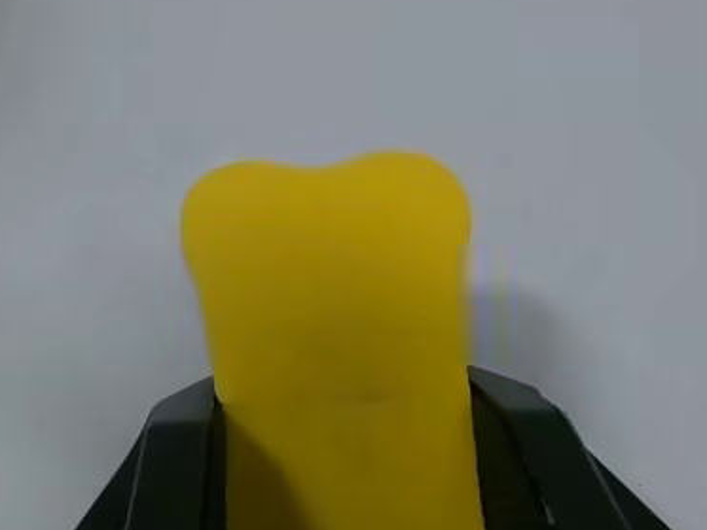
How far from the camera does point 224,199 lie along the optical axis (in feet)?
0.301

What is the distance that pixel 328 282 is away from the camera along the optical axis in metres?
0.087

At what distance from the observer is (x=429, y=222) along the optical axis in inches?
3.59

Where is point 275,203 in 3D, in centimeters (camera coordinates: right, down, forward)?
(-0.9, -0.7, 9.1)

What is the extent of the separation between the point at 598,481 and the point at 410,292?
0.095ft

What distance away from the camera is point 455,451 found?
85mm

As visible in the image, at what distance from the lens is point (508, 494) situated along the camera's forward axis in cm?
7.8

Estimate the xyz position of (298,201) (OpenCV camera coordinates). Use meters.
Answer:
(-0.007, -0.008, 0.090)

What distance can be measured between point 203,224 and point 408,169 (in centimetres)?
2.6

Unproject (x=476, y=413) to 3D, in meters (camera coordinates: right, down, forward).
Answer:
(0.014, 0.018, 0.089)

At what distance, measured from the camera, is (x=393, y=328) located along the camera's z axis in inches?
3.41

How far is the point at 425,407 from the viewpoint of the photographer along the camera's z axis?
0.085 m

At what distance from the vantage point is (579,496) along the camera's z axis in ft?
0.228

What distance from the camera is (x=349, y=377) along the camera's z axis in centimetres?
8.5

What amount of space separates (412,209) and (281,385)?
2.6cm
